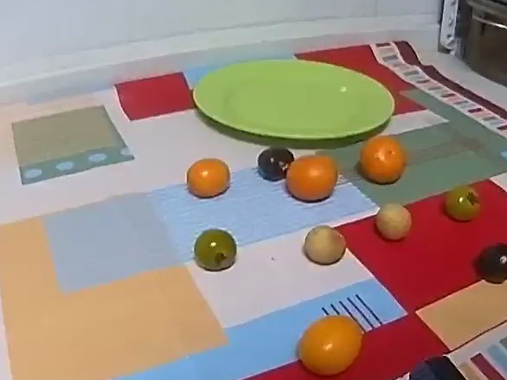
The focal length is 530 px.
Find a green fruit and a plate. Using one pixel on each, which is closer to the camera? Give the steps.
Green fruit: pixel (215, 251), depth ≈ 34.7 cm
Plate: pixel (287, 99), depth ≈ 59.3 cm
Compare the depths: 34.7 < 59.3
Closer to the camera: green fruit
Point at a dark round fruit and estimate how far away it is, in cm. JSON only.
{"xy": [272, 162], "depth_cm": 44.0}
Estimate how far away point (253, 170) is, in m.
0.468
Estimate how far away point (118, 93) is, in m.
0.608
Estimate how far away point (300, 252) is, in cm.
37.0
